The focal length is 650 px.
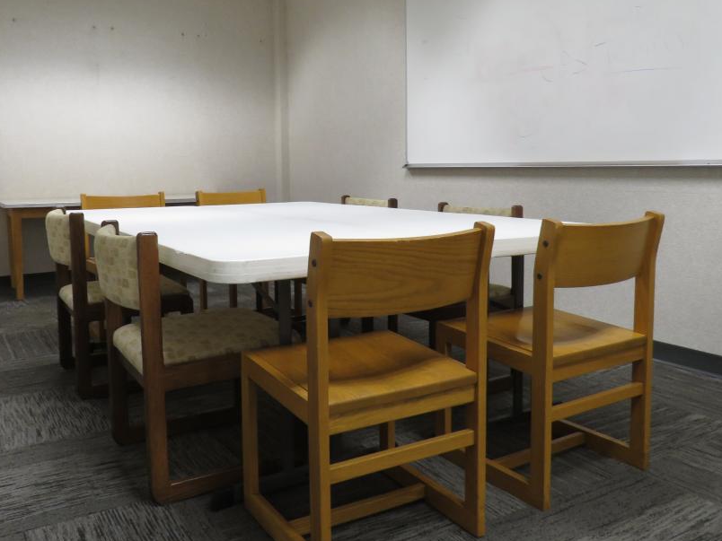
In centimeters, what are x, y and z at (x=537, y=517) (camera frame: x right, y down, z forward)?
(44, 61, 168)

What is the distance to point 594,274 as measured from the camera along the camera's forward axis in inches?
65.6

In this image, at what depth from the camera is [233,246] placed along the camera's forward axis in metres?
1.56

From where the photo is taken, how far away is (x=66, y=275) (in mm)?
2957

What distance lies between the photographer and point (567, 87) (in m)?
3.19

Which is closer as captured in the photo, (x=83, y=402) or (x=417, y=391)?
(x=417, y=391)

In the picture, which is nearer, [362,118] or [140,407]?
[140,407]

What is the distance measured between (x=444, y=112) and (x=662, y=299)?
1.74 meters

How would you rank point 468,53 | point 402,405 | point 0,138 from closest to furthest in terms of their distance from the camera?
point 402,405 → point 468,53 → point 0,138

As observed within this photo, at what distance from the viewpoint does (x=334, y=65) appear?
5.02 meters

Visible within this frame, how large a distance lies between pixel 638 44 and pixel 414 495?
2.24m

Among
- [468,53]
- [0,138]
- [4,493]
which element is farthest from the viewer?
[0,138]

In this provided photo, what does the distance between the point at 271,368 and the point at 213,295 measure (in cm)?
305

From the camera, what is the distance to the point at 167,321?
197cm

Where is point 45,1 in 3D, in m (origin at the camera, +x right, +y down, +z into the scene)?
(-2.40, -2.04, 4.71)

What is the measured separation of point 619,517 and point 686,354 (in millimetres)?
1410

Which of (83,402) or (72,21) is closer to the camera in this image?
(83,402)

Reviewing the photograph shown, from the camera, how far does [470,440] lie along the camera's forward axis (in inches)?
59.8

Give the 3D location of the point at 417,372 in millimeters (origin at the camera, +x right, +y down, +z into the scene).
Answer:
(127, 230, 1494)

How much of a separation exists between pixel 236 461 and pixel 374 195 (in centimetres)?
301

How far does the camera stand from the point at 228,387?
2.70 m

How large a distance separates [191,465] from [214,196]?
208 cm

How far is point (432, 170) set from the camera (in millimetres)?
4140
